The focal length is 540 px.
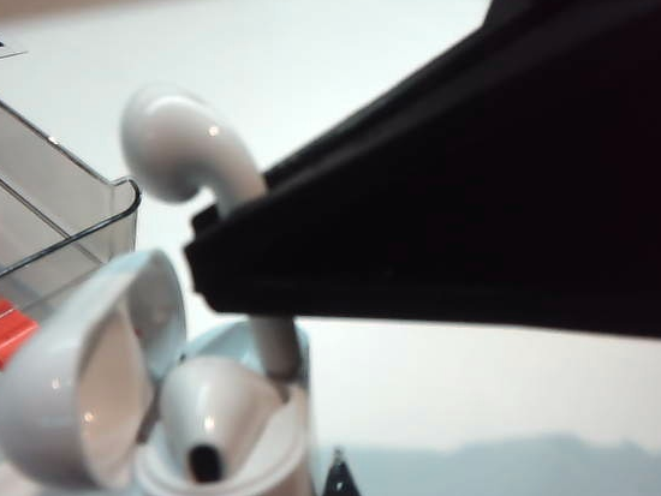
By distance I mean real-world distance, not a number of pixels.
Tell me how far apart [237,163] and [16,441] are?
4.1cm

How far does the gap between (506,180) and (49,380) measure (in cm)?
5.7

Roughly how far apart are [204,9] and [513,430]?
530 mm

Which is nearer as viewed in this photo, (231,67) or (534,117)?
(534,117)

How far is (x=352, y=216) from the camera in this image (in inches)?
2.63

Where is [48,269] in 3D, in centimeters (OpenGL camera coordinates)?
(-9.3, -0.7, -17.9)

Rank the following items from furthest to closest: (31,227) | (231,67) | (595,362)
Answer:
(231,67) > (595,362) > (31,227)

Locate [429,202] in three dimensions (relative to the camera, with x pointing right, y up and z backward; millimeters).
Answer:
(12, 5, -65)

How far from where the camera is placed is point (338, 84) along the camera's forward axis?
543 millimetres

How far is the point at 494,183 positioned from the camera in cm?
6.3

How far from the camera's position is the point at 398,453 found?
0.257 metres

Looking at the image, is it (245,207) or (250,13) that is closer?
(245,207)

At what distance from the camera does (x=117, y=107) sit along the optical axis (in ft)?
1.363

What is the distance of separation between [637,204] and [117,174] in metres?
0.346

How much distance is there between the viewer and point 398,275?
0.068 metres

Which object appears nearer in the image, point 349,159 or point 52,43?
point 349,159

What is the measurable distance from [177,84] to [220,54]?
0.270 feet

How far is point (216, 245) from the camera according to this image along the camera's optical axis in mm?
70

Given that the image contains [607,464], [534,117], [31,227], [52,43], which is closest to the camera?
[534,117]

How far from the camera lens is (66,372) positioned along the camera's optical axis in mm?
62

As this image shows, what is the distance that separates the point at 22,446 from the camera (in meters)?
0.059

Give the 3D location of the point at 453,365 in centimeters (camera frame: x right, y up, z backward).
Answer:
(6.9, -6.6, -30.8)

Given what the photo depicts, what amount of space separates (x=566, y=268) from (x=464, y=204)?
0.014 m
